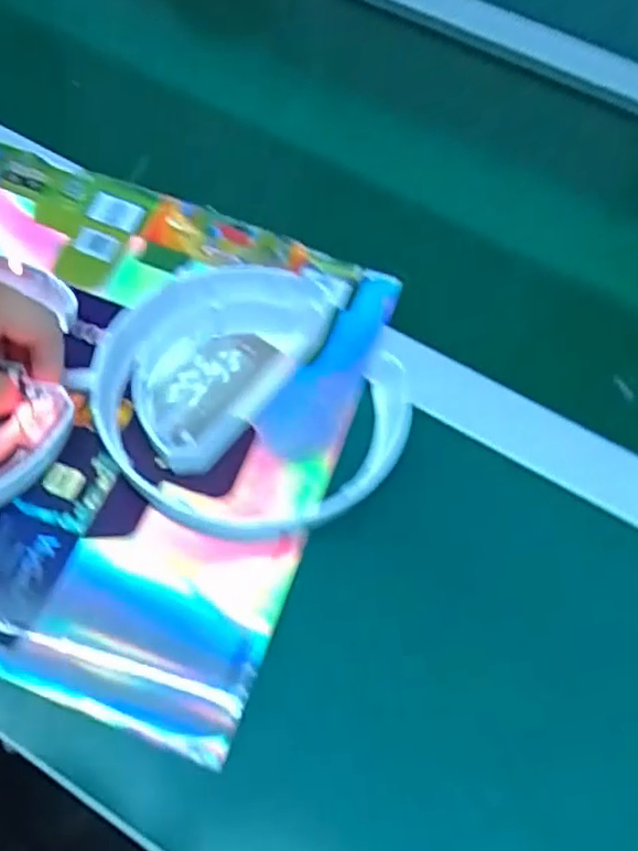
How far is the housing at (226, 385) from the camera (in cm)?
37.9
